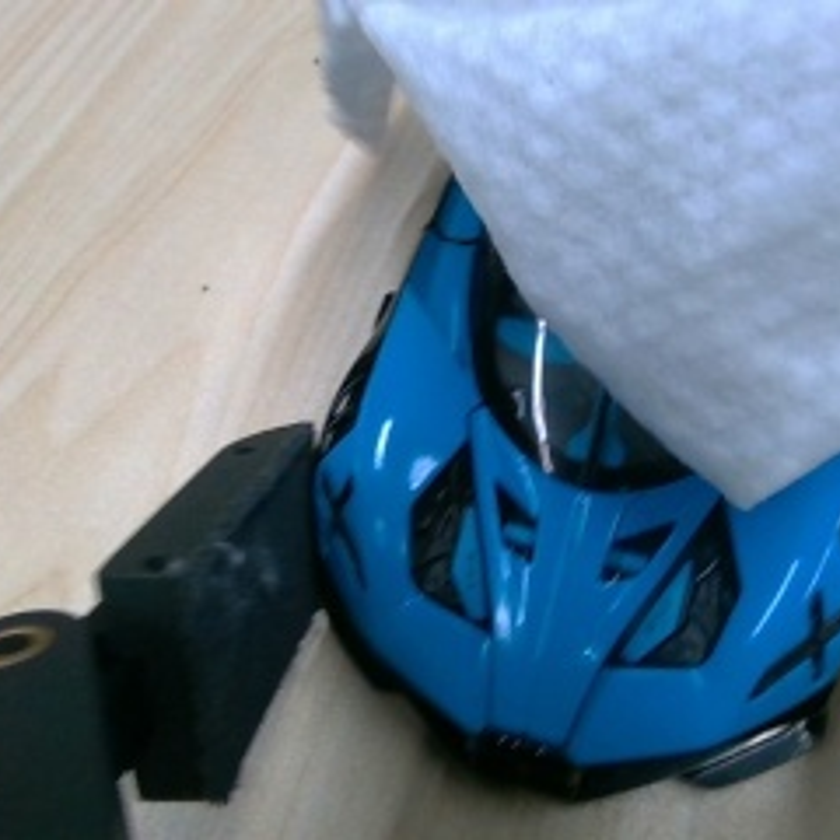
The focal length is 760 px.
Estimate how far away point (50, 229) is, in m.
0.14
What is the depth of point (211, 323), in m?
0.13
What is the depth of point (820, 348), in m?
0.07
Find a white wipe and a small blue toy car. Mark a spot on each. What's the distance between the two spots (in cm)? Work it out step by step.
White wipe: at (750, 166), depth ≈ 6.3 cm
Small blue toy car: at (610, 621), depth ≈ 7.5 cm
Gap across the image ≈ 4.2 cm
Depth gap = 7.5 − 6.3 = 1.2 cm
Straight-line distance = √(gap across the image² + depth gap²) = √(4.2² + 1.2²) = 4.4 cm
